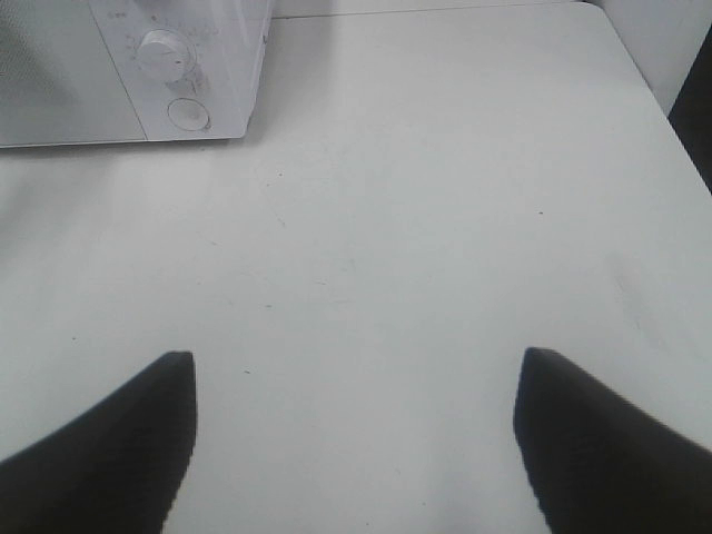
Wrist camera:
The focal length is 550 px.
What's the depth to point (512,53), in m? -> about 0.623m
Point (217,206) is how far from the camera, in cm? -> about 49.0cm
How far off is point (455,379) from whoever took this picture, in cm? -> about 37.4cm
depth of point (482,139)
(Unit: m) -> about 0.531m
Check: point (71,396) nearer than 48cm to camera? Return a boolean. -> true
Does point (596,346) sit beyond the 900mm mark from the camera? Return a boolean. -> false
